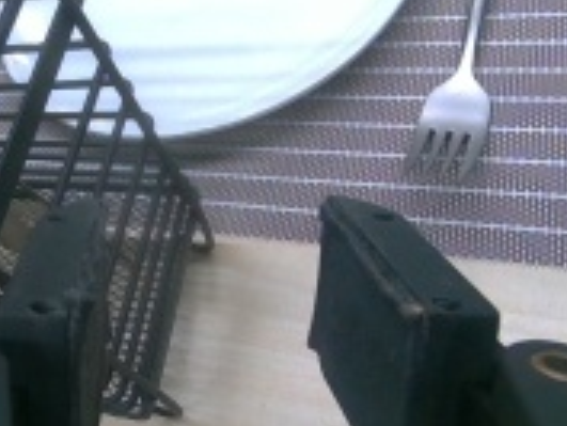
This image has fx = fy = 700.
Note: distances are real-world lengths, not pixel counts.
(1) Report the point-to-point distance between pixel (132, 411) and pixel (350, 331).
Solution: Roughly 13.9 cm.
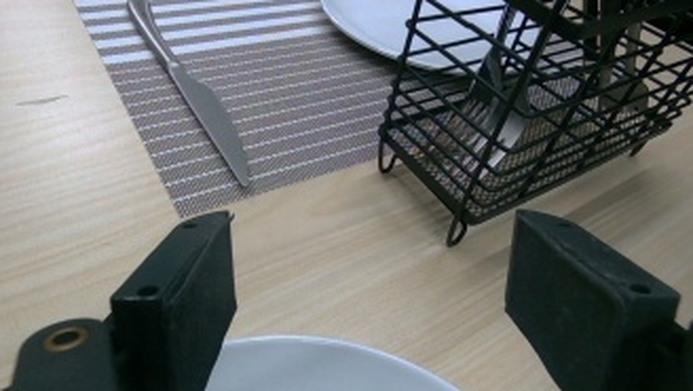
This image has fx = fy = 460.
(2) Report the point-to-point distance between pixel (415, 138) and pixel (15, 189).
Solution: Roughly 21.3 cm.
